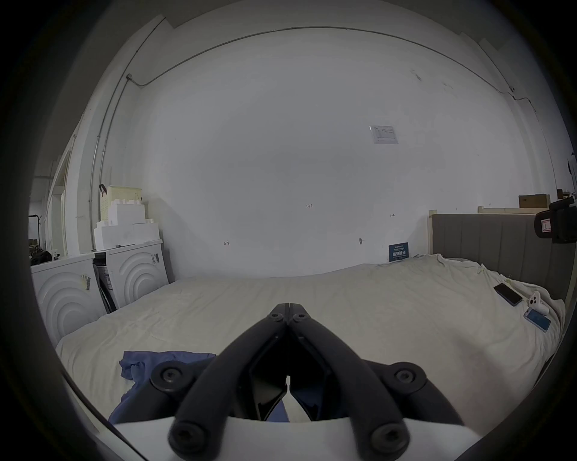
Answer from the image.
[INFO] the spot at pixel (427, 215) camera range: 105.0 cm
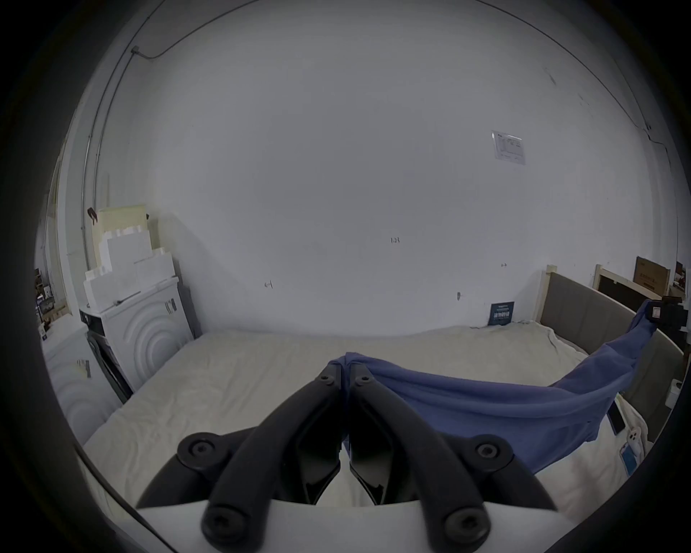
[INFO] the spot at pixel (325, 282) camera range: 98.4 cm
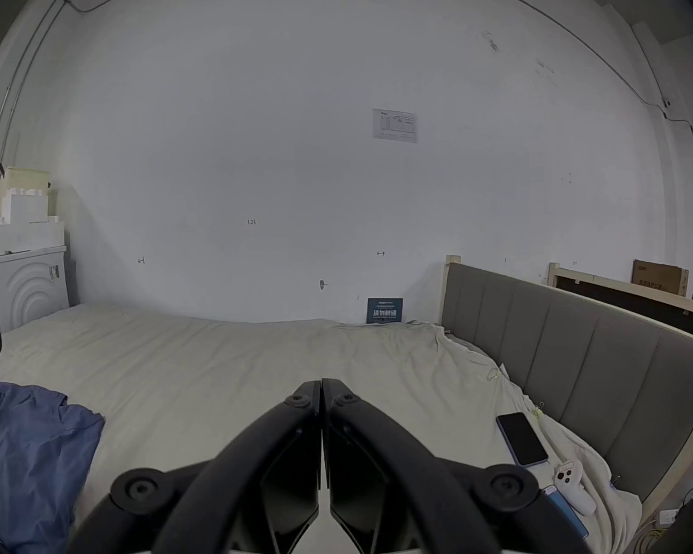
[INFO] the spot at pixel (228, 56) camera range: 93.5 cm
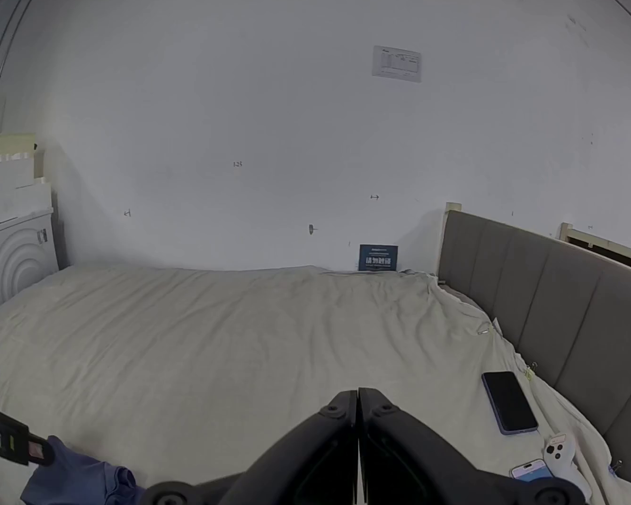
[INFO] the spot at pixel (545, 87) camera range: 91.7 cm
